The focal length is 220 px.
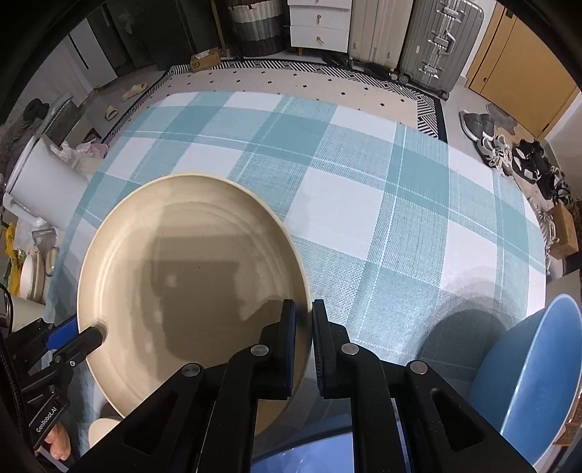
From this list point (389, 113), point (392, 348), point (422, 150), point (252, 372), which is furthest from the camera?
point (389, 113)

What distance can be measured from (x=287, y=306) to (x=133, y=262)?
13.5 cm

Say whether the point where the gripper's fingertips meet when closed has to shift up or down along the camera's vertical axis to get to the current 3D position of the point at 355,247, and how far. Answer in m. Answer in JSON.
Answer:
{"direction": "up", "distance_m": 0.038}

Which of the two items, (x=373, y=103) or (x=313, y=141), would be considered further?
(x=373, y=103)

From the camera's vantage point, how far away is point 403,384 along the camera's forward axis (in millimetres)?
61

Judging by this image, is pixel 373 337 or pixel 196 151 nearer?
pixel 373 337

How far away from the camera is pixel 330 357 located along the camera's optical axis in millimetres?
73

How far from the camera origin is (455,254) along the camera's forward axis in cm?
18.7

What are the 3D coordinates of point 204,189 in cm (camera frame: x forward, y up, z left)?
(14.2, 4.3, 6.9)

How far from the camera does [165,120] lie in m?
0.263

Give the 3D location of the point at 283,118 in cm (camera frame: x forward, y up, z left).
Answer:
(24.3, 16.3, 2.2)

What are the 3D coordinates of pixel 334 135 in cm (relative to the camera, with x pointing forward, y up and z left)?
(23.2, 13.2, -3.8)

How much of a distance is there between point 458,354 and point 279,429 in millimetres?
179

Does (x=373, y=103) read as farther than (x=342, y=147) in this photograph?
Yes

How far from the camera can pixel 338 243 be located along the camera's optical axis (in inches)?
7.67

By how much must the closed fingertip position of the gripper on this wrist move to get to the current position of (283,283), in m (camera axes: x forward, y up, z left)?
(0.007, 0.015, 0.012)

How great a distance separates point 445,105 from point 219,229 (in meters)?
1.567

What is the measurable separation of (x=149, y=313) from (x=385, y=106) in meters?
1.242

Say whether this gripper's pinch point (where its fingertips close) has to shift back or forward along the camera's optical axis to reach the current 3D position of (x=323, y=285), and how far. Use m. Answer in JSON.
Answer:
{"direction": "forward", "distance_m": 0.056}

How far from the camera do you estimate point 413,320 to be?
0.173m

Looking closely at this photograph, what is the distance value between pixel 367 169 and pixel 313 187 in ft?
0.207

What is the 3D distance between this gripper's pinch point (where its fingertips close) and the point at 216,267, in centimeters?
6.5

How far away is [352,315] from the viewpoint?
177 millimetres

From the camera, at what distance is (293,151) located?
22.6cm

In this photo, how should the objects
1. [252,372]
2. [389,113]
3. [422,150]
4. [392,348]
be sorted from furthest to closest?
[389,113]
[422,150]
[392,348]
[252,372]

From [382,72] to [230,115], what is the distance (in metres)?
1.352

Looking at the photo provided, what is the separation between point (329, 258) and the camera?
19.2cm
